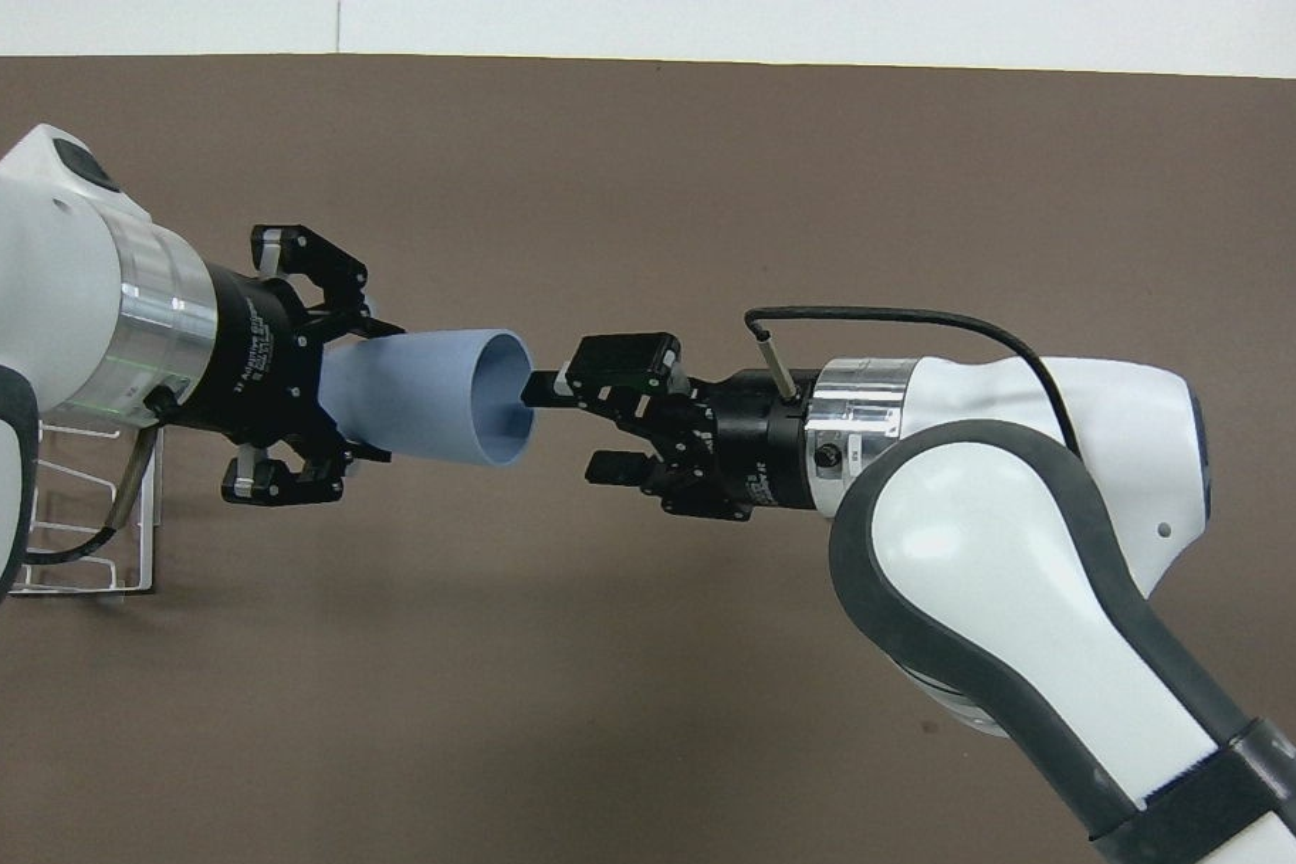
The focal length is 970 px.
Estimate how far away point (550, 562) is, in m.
0.85
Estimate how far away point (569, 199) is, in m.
0.88
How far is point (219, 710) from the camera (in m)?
0.83
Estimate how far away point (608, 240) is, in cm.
87.6
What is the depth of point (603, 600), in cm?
84.4
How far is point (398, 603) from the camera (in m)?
0.84
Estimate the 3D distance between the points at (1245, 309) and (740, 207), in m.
0.47
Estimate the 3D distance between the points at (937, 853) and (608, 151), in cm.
68.8
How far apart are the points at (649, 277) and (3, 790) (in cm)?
70.2
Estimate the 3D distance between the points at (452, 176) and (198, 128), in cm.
23.6
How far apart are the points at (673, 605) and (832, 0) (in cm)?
57.3
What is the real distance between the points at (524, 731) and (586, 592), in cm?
13.1
